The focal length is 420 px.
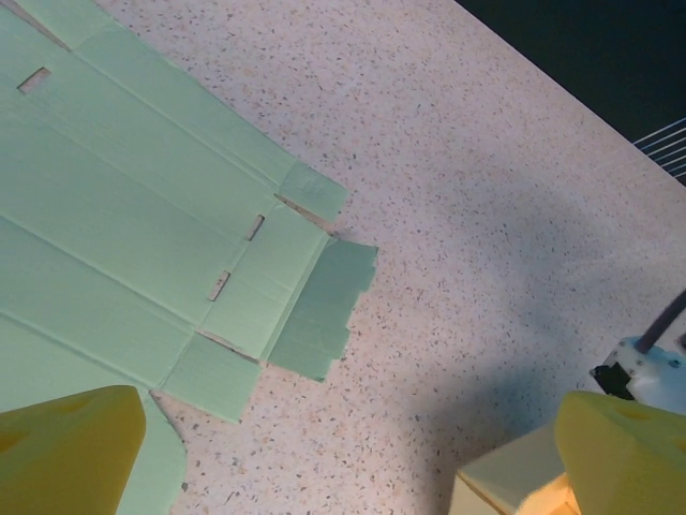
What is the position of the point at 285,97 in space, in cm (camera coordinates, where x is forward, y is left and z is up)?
(31.3, 4.3, 12.0)

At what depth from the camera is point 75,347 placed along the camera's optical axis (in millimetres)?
205

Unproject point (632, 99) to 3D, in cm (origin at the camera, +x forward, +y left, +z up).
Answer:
(53.9, -37.8, 20.6)

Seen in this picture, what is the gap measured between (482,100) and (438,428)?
1.091ft

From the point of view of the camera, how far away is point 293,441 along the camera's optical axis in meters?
0.246

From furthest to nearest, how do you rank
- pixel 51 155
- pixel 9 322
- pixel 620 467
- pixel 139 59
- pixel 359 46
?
1. pixel 359 46
2. pixel 139 59
3. pixel 51 155
4. pixel 9 322
5. pixel 620 467

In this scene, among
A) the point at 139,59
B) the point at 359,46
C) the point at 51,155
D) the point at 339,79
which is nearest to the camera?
the point at 51,155

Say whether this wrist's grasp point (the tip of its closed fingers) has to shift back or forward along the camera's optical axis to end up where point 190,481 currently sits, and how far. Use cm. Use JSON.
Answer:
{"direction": "forward", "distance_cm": 12.1}

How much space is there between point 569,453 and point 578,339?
0.373 metres

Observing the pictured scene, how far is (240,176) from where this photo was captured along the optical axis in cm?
27.6

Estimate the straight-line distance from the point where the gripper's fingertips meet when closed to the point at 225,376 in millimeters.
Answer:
162

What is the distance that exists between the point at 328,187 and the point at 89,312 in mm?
173

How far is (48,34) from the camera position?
240 mm

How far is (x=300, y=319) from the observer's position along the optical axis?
26.5cm

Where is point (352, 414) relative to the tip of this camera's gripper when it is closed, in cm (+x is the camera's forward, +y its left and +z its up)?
(17.6, -0.5, -6.8)

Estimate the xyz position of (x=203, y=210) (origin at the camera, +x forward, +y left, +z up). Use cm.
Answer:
(25.7, 8.6, 2.8)

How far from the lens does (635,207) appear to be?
21.70 inches

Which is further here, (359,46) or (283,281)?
(359,46)

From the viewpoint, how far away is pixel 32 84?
9.00 inches

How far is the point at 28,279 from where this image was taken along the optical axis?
20.3cm

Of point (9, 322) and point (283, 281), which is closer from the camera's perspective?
point (9, 322)

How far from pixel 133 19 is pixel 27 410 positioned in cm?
27.6

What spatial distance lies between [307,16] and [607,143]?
447mm

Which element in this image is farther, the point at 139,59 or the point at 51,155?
the point at 139,59

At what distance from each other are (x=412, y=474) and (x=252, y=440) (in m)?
0.115

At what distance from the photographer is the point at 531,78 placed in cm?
50.6

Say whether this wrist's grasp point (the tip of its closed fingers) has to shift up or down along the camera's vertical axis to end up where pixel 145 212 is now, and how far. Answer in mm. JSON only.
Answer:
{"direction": "up", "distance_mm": 60}
